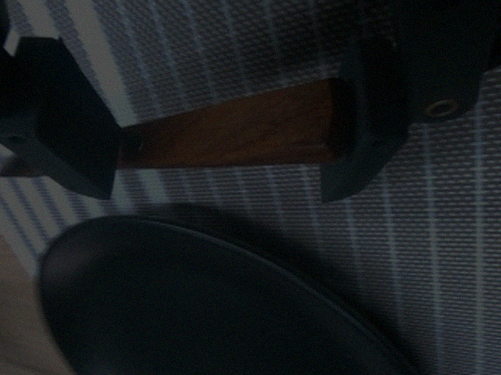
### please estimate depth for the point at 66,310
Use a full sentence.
The z-distance from the camera to the point at 66,310 is 19 centimeters.

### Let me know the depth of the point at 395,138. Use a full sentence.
The photo places the point at 395,138 at a depth of 6 centimeters.

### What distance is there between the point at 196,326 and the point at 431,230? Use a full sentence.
The Euclidean distance from the point at 196,326 to the point at 431,230 measures 12 centimeters.

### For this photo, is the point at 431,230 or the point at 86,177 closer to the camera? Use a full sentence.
Between the point at 431,230 and the point at 86,177, the one that comes first in depth is the point at 86,177.

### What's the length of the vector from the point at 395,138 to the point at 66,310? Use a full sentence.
The real-world distance between the point at 395,138 and the point at 66,310 is approximately 20 centimeters.

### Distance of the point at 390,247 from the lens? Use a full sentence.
From the viewpoint of this photo, the point at 390,247 is 12 centimeters away.

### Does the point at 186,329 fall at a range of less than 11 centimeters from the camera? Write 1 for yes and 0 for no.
0

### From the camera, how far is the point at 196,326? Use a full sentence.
The range from the camera to the point at 196,326 is 18 centimeters.

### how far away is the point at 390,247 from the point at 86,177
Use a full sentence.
In the real scene, the point at 86,177 and the point at 390,247 are separated by 10 centimeters, point to point.

